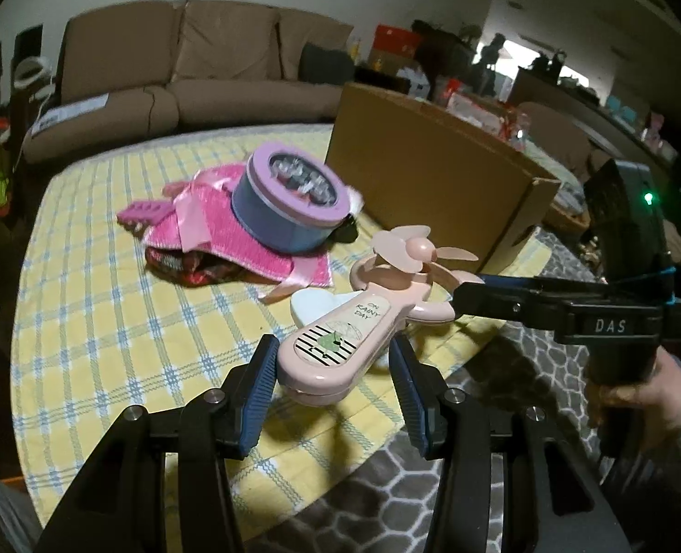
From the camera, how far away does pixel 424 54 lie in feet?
6.253

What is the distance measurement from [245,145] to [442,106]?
2.230ft

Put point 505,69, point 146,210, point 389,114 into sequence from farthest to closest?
1. point 505,69
2. point 389,114
3. point 146,210

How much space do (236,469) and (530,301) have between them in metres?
0.187

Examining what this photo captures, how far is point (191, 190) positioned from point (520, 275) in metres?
0.436

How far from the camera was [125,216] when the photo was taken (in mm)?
228

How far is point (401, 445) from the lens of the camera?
16.4 centimetres

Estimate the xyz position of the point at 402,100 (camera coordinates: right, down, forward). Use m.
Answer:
(0.106, -0.293, 0.405)

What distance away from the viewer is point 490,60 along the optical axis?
7.257 feet

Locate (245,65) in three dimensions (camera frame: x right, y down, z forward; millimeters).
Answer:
(-481, -1075, 1098)

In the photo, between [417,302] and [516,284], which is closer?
[417,302]

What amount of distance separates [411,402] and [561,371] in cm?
28.8

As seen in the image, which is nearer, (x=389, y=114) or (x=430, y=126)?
(x=430, y=126)

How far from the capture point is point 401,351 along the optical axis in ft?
0.347

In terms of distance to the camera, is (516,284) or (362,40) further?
(362,40)

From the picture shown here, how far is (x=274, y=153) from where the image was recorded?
9.75 inches

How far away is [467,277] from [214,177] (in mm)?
257

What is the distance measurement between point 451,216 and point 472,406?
0.760ft

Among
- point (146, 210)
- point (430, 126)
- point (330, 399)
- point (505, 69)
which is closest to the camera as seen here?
point (330, 399)

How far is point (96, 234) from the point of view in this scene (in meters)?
0.220

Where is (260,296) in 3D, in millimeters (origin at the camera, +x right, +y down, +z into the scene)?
(-65, 16, 225)

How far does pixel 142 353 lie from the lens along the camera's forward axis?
0.527 ft

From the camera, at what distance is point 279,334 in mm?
206
